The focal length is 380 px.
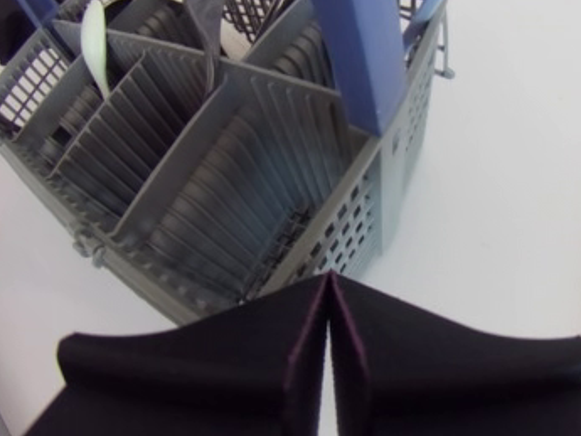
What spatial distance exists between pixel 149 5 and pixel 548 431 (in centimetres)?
25.2

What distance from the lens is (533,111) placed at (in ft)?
0.702

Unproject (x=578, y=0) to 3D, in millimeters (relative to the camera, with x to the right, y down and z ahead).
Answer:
(270, -203, 242)

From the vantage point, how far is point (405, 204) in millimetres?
212

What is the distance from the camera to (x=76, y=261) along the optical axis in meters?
0.252

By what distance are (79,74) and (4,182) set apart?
21.9 cm

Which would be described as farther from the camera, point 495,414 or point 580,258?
point 580,258

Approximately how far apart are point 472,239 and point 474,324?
0.047 m

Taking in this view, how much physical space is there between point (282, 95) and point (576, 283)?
0.612 ft

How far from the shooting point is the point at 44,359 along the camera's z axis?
229mm

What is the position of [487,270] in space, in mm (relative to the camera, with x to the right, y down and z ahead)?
(106, 30, 187)

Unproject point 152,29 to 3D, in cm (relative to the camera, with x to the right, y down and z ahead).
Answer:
(-8.7, -11.1, 20.1)

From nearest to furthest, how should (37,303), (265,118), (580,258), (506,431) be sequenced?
1. (506,431)
2. (265,118)
3. (580,258)
4. (37,303)

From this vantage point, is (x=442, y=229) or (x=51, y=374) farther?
(x=51, y=374)

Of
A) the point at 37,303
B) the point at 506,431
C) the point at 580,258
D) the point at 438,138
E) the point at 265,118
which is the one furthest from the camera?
the point at 37,303

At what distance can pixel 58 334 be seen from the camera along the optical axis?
0.765 ft

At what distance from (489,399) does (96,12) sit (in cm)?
23.0

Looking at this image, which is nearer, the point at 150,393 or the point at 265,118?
the point at 150,393

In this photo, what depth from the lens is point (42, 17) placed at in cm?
19.3

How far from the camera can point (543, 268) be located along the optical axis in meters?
0.178

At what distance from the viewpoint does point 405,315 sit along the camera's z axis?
0.067 m

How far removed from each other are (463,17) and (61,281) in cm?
37.9

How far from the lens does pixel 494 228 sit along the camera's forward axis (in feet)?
0.638
